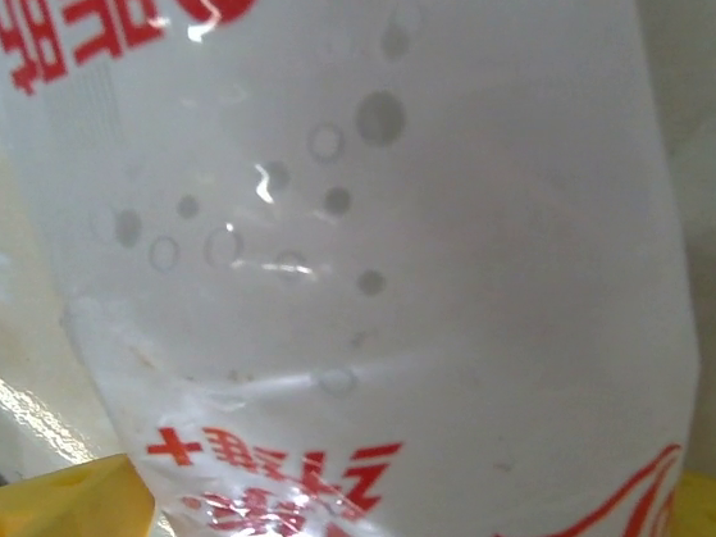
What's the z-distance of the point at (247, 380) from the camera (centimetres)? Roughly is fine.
5 cm
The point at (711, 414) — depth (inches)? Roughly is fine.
3 in
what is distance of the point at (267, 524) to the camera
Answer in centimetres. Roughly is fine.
6 cm
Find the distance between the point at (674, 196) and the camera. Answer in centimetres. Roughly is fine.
7 cm
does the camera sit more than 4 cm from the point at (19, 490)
Yep
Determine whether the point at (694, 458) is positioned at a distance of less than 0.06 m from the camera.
Nope
